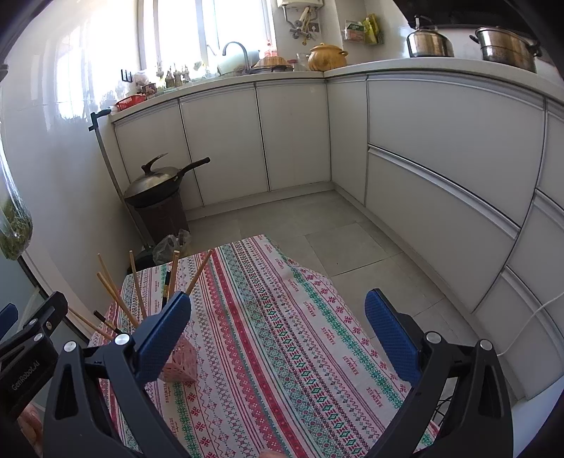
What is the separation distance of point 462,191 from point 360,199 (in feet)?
2.10

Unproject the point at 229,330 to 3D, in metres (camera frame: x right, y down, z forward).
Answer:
(-0.094, 0.187, 0.380)

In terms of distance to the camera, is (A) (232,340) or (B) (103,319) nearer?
(B) (103,319)

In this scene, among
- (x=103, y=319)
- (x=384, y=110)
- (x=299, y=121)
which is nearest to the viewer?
(x=103, y=319)

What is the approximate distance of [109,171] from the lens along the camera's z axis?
0.65 metres

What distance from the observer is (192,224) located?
1247mm

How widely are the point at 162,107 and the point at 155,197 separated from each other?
19.65 inches

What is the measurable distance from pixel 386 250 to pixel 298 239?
0.42 metres

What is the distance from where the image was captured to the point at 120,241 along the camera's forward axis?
0.85 m

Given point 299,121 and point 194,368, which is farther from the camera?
point 299,121

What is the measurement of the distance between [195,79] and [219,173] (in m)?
0.90

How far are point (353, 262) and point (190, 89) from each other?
1.14m

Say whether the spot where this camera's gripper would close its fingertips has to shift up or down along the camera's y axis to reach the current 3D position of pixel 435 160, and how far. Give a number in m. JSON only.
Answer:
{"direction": "up", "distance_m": 0.266}

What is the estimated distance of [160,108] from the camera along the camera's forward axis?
0.87m

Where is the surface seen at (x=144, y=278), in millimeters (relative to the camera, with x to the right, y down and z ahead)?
(-373, 128, 515)

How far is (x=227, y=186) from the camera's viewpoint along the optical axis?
1.22 metres

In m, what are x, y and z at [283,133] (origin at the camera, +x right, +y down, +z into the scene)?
(0.031, -0.555, 1.122)

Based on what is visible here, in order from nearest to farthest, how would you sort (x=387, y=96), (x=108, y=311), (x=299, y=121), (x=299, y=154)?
(x=108, y=311)
(x=387, y=96)
(x=299, y=121)
(x=299, y=154)

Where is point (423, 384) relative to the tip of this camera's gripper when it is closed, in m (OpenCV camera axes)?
(0.041, 0.007, -0.089)

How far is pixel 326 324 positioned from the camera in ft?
1.22

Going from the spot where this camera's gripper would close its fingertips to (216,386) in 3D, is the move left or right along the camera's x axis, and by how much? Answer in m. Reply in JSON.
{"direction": "left", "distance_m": 0.105}

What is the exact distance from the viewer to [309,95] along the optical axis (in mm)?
1026

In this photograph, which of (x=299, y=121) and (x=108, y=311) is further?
(x=299, y=121)

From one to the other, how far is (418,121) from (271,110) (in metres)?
0.77

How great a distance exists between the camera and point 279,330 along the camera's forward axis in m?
0.37

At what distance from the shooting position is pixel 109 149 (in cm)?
80.3

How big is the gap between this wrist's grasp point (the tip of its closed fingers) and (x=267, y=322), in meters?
0.29
